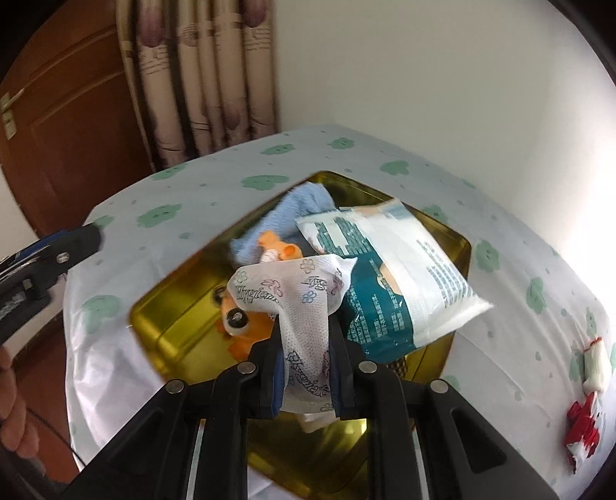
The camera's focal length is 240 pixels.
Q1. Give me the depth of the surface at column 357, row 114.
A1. ~46.3 centimeters.

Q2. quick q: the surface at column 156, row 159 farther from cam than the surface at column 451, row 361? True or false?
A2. True.

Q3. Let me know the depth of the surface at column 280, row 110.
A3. ~65.8 centimeters.

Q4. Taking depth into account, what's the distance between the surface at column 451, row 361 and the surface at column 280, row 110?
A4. ~79.2 centimeters.

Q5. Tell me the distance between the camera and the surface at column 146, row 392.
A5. ~12.9 centimeters.

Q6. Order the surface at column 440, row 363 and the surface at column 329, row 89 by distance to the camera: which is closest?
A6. The surface at column 440, row 363.

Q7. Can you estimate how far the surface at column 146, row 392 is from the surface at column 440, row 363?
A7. ~20.5 centimeters.

